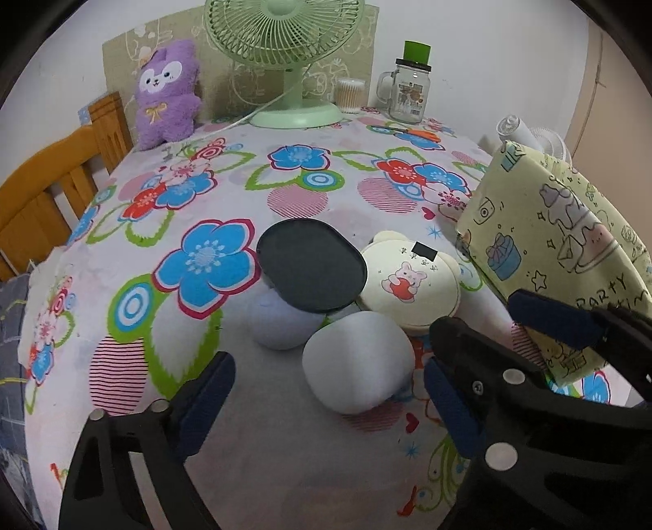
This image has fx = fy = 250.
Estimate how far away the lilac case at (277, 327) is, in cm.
13.3
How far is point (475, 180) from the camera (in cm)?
28.0
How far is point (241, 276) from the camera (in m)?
0.159
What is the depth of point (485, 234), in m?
0.157
